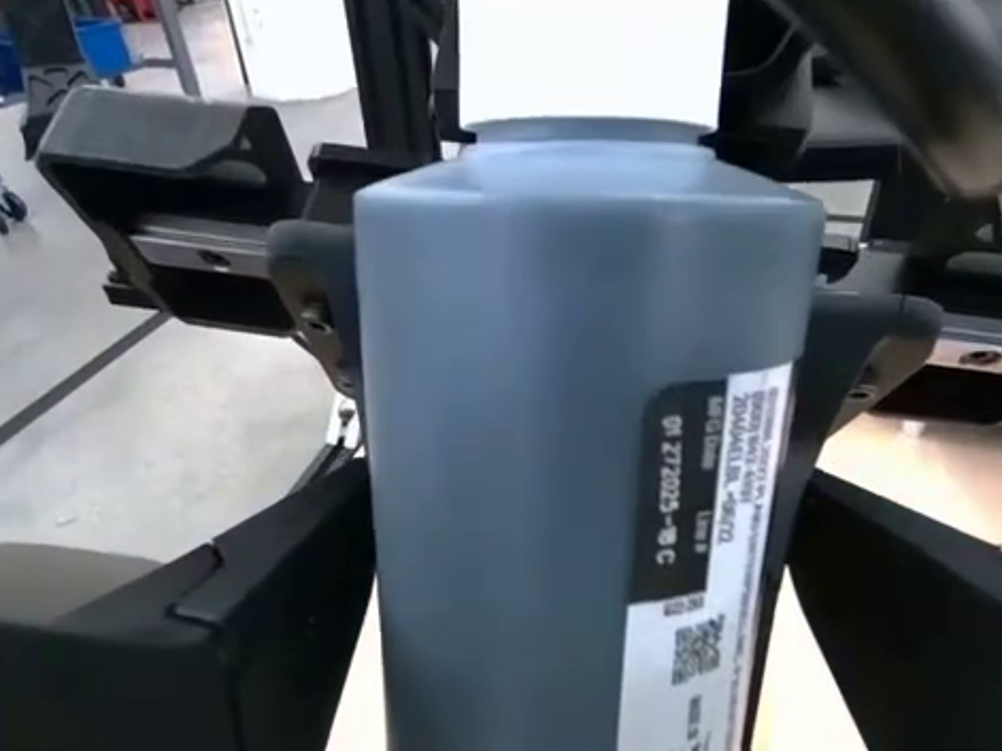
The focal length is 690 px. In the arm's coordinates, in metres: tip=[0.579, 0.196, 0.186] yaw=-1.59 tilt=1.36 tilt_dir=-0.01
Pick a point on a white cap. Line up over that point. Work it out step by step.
White cap: at (575, 49)
Where the gripper would land: (584, 488)
Gap right in the image ≈ -0.001 m
Gap up in the image ≈ -0.004 m
Image right, in the arm's axes = (cos(yaw), sin(yaw)) = (cos(-1.59), sin(-1.59)) = (-0.019, -1.000)
Image up, in the arm's axes = (-sin(yaw), cos(yaw)) = (1.000, -0.019)
Move = gap right · image right + gap up · image up = -0.001 · (-0.019, -1.000) + (-0.004) · (1.000, -0.019) = (-0.004, 0.001) m
New position = tip + move = (0.579, 0.196) + (-0.004, 0.001) = (0.575, 0.197) m
Distance to move = √((-0.004)² + 0.001²) = 0.004 m
Already lined up (within 0.02 m)? 0.004 < 0.02, so yes
